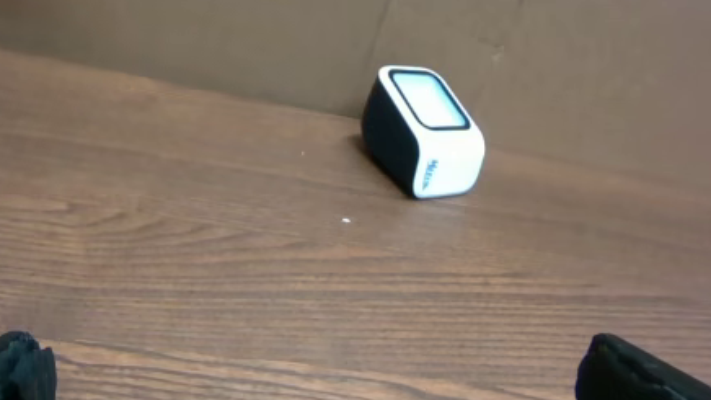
[request] Depth reading at the scanner at (423,134) in inches?
[reply] 19.4 inches
[request] Estimate, in the real 3D scene, the distance from pixel (692,320) to the scanner at (423,134). (Unit: inches)
[reply] 10.9 inches
[request] How far does pixel (692,320) lie from the point of view of this shot in inches?
[reply] 19.1 inches
[request] What distance separates pixel (271,302) from pixel (95,111) in inches?
[reply] 10.8 inches
[request] Pixel (180,149) farther than pixel (271,302) by in inches?
[reply] 4.8 inches
[request] Which is the closer of the two, pixel (28,13) or pixel (690,356)?
[reply] pixel (690,356)
